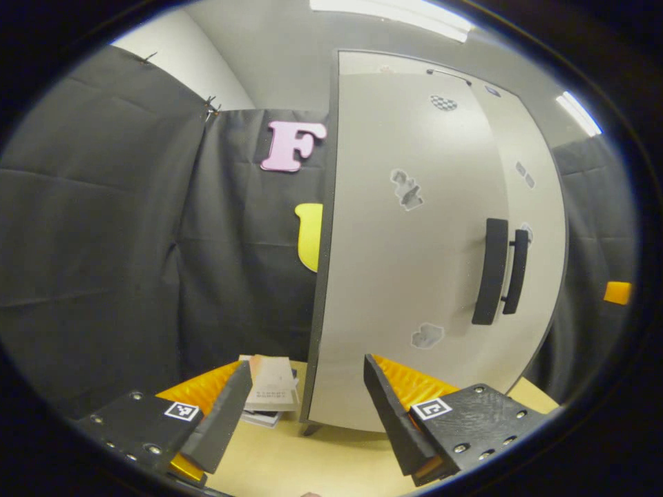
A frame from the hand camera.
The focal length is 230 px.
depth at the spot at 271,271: 87.4 centimetres.
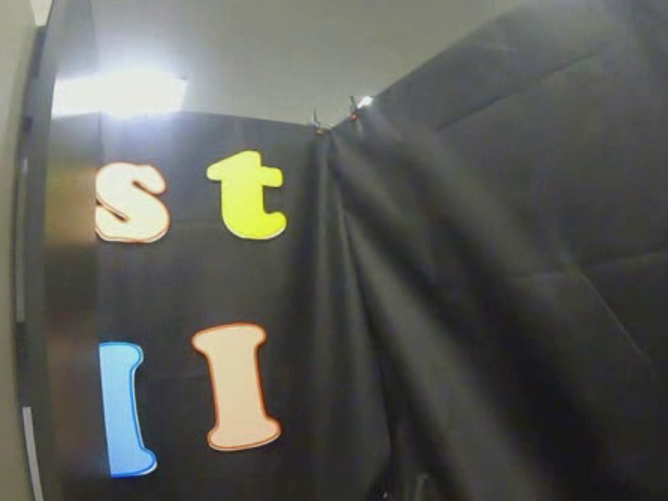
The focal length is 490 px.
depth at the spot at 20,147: 27.4 centimetres.
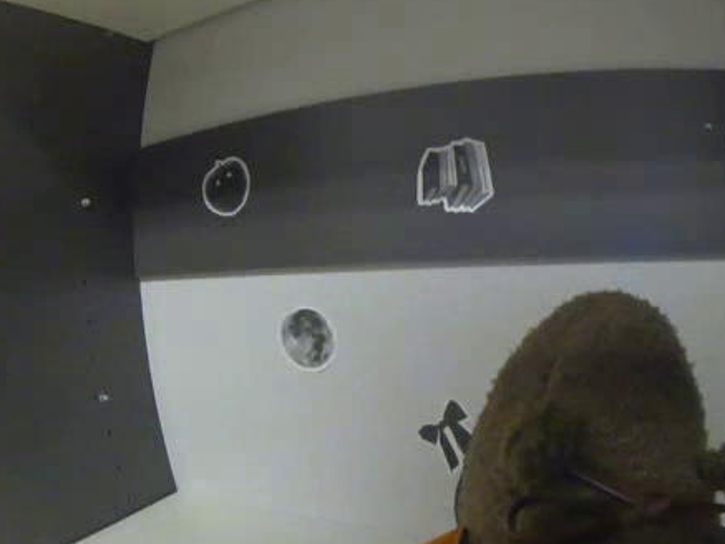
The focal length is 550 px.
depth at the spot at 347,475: 33.6 centimetres.
